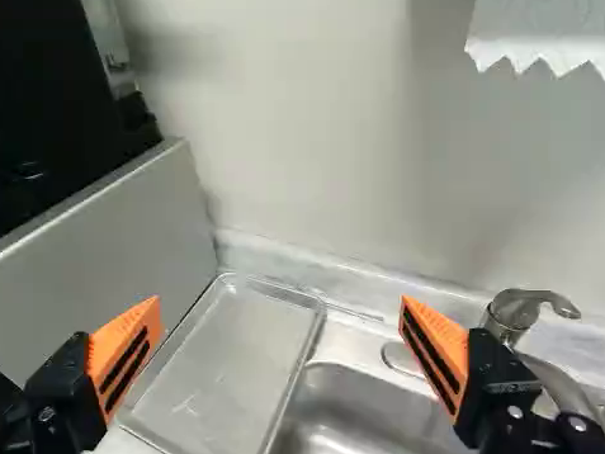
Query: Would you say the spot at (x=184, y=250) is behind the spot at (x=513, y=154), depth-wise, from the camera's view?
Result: yes
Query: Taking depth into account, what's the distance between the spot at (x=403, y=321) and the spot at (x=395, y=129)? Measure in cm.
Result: approximately 31.4cm
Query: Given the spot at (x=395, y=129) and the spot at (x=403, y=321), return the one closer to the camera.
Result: the spot at (x=403, y=321)
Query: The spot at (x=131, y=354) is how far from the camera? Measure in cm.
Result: approximately 13.9cm
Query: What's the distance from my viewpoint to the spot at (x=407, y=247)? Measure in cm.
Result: approximately 52.5cm
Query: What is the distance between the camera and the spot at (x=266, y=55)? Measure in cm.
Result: approximately 42.0cm
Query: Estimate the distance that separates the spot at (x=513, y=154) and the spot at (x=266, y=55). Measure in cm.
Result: approximately 34.3cm
